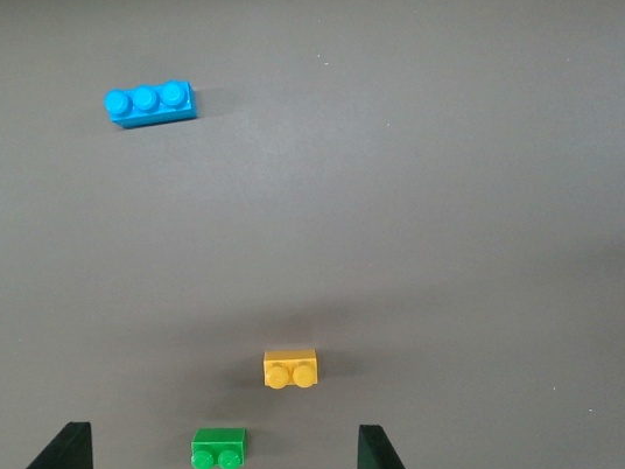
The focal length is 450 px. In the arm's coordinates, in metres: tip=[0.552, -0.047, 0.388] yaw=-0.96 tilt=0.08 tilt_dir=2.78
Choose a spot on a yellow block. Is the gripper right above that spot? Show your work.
Yellow block: at (287, 366)
Going straight down, the gripper lands at: (267, 272)
Gap right in the image ≈ 0.023 m
Gap up in the image ≈ -0.109 m
Image right, in the arm's axes = (cos(yaw), sin(yaw)) = (cos(-0.96), sin(-0.96)) = (0.574, -0.819)
Image up, in the arm's axes = (-sin(yaw), cos(yaw)) = (0.819, 0.574)
Move = gap right × image right + gap up × image up = 0.023 × (0.574, -0.819) + (-0.109) × (0.819, 0.574) = (-0.076, -0.081) m
New position = tip + move = (0.552, -0.047) + (-0.076, -0.081) = (0.476, -0.128) m
Length of the move = √((-0.076)² + (-0.081)²) = 0.111 m
Lined up (within 0.02 m)? 0.111 ≥ 0.02, so no
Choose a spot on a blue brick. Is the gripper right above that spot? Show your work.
Blue brick: at (167, 102)
Going straight down, the gripper lands at: (267, 272)
Gap right in the image ≈ -0.104 m
Gap up in the image ≈ 0.196 m
Image right, in the arm's axes = (cos(yaw), sin(yaw)) = (cos(-0.96), sin(-0.96)) = (0.574, -0.819)
Image up, in the arm's axes = (-sin(yaw), cos(yaw)) = (0.819, 0.574)
Move = gap right × image right + gap up × image up = -0.104 × (0.574, -0.819) + 0.196 × (0.819, 0.574) = (0.101, 0.198) m
New position = tip + move = (0.552, -0.047) + (0.101, 0.198) = (0.653, 0.151) m
Length of the move = √(0.101² + 0.198²) = 0.222 m
Lined up (within 0.02 m)? 0.222 ≥ 0.02, so no
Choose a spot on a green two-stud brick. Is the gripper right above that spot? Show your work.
Green two-stud brick: at (217, 446)
Going straight down, the gripper lands at: (267, 272)
Gap right in the image ≈ -0.063 m
Gap up in the image ≈ -0.203 m
Image right, in the arm's axes = (cos(yaw), sin(yaw)) = (cos(-0.96), sin(-0.96)) = (0.574, -0.819)
Image up, in the arm's axes = (-sin(yaw), cos(yaw)) = (0.819, 0.574)
Move = gap right × image right + gap up × image up = -0.063 × (0.574, -0.819) + (-0.203) × (0.819, 0.574) = (-0.202, -0.065) m
New position = tip + move = (0.552, -0.047) + (-0.202, -0.065) = (0.350, -0.112) m
Length of the move = √((-0.202)² + (-0.065)²) = 0.212 m
Lined up (within 0.02 m)? 0.212 ≥ 0.02, so no
